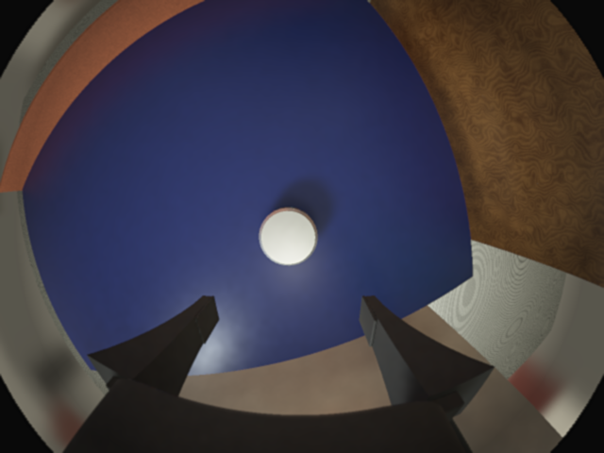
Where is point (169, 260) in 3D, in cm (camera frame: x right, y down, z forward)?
(-24.7, 6.2, 33.2)

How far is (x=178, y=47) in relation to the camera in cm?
26.6

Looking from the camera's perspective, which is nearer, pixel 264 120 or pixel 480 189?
pixel 264 120

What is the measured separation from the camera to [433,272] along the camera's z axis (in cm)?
35.1

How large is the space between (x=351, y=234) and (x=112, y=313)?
2.009 feet

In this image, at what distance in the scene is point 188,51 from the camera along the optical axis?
27.0 cm

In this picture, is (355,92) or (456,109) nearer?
(355,92)

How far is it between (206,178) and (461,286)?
1942 millimetres

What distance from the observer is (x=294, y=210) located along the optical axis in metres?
0.292

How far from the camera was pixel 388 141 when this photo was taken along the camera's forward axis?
31.2cm

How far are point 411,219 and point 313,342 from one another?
29.3cm

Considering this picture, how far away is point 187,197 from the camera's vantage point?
317 mm

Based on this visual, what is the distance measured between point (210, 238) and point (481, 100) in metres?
0.642

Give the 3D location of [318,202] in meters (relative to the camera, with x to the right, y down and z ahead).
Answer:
(0.026, -0.038, 0.325)

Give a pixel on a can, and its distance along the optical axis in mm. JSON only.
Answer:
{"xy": [288, 236], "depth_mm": 296}

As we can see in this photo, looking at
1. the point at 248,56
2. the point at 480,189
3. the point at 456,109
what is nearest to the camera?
the point at 248,56

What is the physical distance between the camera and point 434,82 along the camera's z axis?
1.315 feet

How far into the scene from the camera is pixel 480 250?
1332mm
